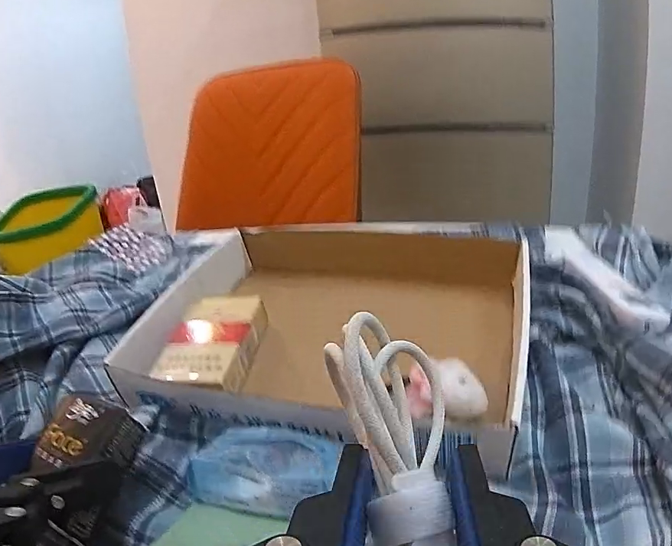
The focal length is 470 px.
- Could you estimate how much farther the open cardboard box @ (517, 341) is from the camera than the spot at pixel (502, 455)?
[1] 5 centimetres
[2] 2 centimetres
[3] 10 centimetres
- [1]
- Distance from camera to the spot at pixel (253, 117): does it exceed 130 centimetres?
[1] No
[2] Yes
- [1]
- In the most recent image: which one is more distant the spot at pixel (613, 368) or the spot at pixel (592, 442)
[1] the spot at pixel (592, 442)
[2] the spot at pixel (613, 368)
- [2]
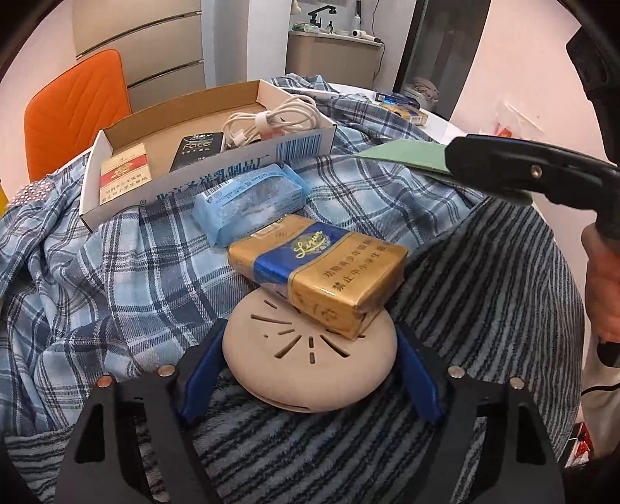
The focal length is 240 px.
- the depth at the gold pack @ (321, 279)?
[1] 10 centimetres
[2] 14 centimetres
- [1]
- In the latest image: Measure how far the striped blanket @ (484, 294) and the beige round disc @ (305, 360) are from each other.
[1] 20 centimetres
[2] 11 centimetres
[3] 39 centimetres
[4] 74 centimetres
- [2]
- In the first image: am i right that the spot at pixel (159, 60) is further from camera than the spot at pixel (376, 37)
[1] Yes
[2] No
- [1]
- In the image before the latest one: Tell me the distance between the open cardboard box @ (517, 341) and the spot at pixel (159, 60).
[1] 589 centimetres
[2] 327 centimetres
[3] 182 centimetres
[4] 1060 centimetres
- [3]
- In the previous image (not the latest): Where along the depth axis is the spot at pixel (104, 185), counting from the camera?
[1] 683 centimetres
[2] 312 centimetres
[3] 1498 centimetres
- [2]
